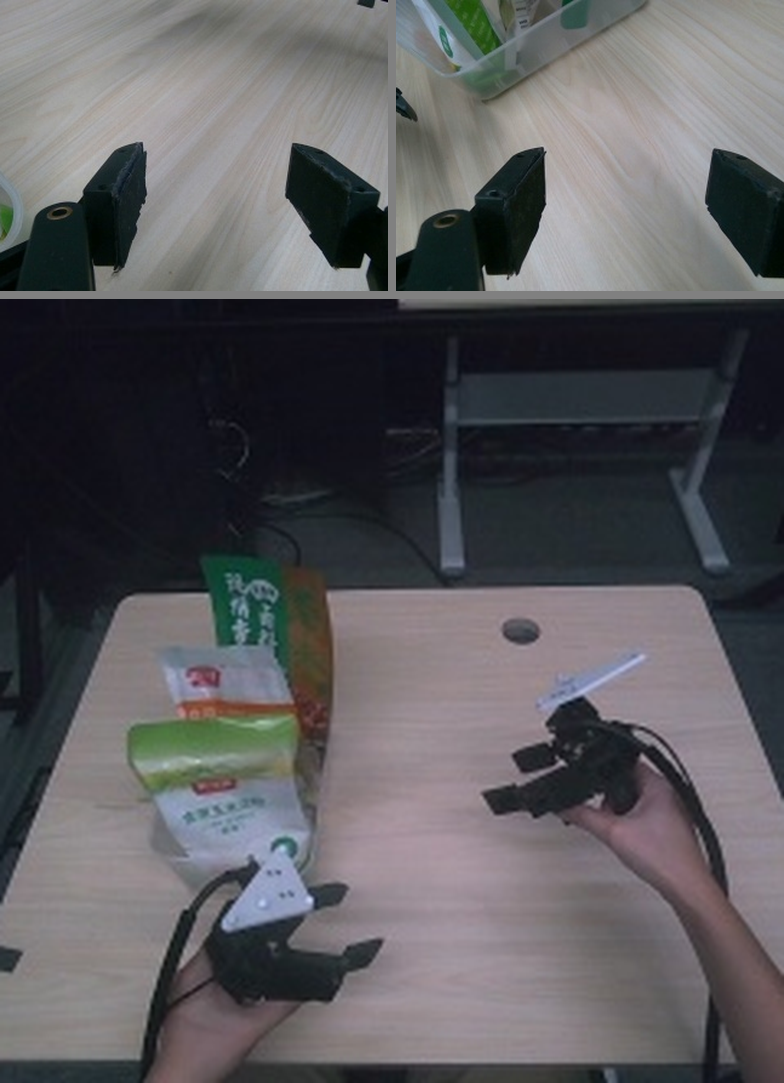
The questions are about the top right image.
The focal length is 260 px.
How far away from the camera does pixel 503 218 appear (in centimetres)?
6.7

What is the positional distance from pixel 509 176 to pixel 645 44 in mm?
219

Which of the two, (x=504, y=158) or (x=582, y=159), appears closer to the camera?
(x=582, y=159)

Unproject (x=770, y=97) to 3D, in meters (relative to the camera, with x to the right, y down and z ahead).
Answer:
(0.136, -0.036, 0.192)

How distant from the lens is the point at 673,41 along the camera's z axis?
0.244 metres

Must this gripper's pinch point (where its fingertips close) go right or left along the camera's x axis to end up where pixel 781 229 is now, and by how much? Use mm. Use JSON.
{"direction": "right", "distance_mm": 36}

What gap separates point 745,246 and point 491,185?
0.076 meters

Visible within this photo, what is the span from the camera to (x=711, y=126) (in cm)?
19.6

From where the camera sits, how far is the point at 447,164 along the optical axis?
258mm

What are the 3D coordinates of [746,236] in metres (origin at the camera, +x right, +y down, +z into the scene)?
(0.046, 0.027, 0.076)

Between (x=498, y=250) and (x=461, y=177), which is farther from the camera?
(x=461, y=177)

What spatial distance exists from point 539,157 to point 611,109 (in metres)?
0.146

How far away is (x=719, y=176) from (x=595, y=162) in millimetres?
127

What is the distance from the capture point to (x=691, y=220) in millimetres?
171

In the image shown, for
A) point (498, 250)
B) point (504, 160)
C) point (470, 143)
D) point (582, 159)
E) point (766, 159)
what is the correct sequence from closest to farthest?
point (498, 250)
point (766, 159)
point (582, 159)
point (504, 160)
point (470, 143)

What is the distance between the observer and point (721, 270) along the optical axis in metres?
0.153

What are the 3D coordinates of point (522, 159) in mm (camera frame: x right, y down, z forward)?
(-23, 5, 90)

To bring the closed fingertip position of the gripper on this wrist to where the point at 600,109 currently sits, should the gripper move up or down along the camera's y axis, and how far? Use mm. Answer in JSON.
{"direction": "up", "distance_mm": 38}

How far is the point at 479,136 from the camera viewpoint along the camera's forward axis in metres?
0.262

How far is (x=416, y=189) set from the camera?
0.836ft

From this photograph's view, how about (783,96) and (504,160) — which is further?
(504,160)

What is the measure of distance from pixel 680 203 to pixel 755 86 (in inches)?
4.37

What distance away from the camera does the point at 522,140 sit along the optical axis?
24.4 cm

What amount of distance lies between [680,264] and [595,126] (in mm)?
123

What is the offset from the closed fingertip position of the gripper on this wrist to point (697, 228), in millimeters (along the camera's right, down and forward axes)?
(56, 47, 56)

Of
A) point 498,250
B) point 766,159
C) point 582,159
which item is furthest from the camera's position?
point 582,159

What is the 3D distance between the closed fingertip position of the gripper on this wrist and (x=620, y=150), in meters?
0.098
